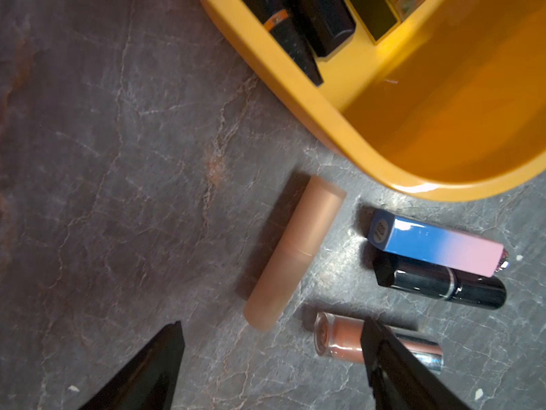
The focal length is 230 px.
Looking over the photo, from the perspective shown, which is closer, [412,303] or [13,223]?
[13,223]

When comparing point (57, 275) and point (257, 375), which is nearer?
point (57, 275)

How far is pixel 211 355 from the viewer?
147 millimetres

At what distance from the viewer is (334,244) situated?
0.141 m

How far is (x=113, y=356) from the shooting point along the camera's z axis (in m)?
0.141

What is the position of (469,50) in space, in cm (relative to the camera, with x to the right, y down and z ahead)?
(10.5, -7.7, 12.2)

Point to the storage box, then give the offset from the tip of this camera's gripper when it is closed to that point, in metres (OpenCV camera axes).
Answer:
(333, 124), offset (0.016, -0.070, -0.034)

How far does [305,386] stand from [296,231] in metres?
0.110

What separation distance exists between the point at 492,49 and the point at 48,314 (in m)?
0.278

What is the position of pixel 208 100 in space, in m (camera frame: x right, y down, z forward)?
(-0.033, -0.051, 0.119)

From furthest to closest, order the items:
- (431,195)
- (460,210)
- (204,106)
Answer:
(460,210)
(204,106)
(431,195)

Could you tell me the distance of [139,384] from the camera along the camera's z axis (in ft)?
0.216

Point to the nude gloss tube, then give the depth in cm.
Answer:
(337, 339), 13.2 cm

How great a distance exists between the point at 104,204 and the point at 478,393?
0.929 ft

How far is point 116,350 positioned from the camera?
0.462 ft

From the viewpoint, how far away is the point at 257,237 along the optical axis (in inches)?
5.34

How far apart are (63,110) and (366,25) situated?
0.509 feet

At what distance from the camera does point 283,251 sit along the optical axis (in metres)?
0.123

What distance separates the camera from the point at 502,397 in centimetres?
17.7
